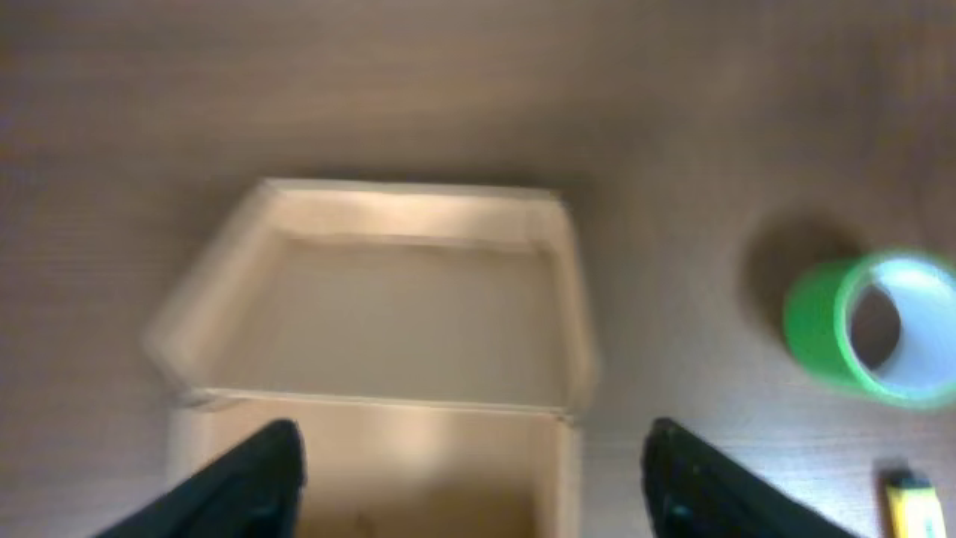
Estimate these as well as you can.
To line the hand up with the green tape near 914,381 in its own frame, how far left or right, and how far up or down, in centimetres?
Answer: Right 29 centimetres, down 13 centimetres.
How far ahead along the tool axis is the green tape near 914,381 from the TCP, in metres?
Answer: About 0.18 metres.
